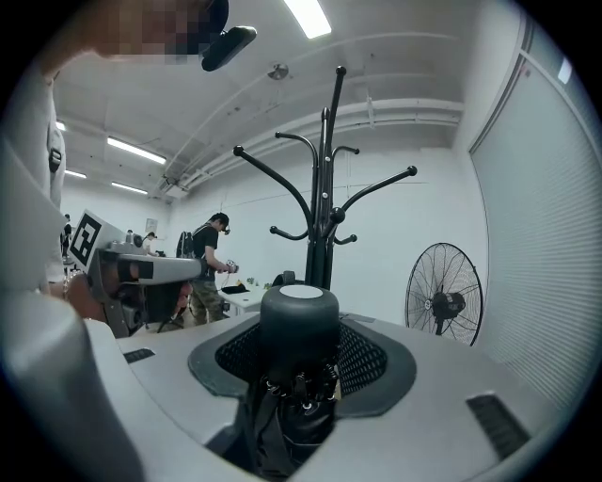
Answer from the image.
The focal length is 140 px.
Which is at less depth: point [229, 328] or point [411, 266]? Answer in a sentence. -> Between point [229, 328] and point [411, 266], the lens is nearest to point [229, 328].
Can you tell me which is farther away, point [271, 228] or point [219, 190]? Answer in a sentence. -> Between point [271, 228] and point [219, 190], the one lying at greater depth is point [219, 190].
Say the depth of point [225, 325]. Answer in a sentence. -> Point [225, 325] has a depth from the camera of 7.9 centimeters.
